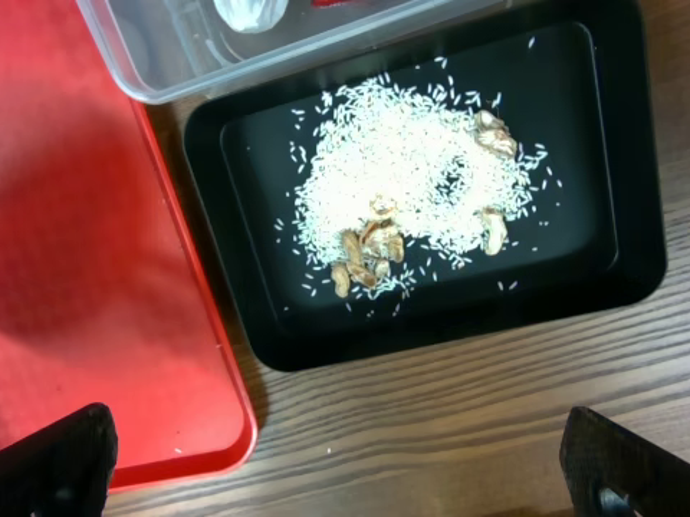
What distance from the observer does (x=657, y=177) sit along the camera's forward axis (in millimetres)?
270

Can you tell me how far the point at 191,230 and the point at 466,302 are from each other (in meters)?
0.206

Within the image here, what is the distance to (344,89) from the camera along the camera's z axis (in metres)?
0.306

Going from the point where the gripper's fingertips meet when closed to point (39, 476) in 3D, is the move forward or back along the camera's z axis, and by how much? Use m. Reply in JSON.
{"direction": "back", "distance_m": 0.024}

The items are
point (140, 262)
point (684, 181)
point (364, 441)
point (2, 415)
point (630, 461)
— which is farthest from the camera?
point (2, 415)

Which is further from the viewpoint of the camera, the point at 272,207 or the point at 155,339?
the point at 155,339

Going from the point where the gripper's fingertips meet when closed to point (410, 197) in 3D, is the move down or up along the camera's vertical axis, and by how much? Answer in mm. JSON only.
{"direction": "up", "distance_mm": 76}

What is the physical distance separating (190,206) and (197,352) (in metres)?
0.117

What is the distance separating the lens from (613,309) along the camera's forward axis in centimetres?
30.0

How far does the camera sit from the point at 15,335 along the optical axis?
1.246 ft

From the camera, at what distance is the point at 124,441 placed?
0.397 meters

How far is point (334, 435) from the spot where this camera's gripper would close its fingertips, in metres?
0.303

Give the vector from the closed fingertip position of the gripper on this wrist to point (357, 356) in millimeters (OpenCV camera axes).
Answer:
(10, 35, 236)

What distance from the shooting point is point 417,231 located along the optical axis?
0.325 m

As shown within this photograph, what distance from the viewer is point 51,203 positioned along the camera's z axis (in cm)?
34.6

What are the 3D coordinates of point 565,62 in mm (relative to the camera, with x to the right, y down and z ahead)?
(137, -122, 290)

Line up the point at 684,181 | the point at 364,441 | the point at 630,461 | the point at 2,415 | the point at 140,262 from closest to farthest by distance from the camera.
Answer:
1. the point at 630,461
2. the point at 684,181
3. the point at 140,262
4. the point at 364,441
5. the point at 2,415

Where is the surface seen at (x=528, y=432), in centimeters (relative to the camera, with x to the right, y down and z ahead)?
(14.1, 13.4, 36.0)

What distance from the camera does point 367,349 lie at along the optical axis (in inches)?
13.13

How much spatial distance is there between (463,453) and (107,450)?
1.091ft

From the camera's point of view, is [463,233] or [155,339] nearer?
[463,233]

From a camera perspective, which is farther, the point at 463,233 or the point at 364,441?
the point at 364,441

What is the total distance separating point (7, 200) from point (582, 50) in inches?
16.44

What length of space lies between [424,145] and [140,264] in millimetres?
228

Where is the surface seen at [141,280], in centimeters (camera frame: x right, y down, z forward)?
(-15.7, 1.7, 35.6)

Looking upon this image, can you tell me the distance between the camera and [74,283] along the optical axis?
1.188ft

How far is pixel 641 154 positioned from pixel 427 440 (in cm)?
25.1
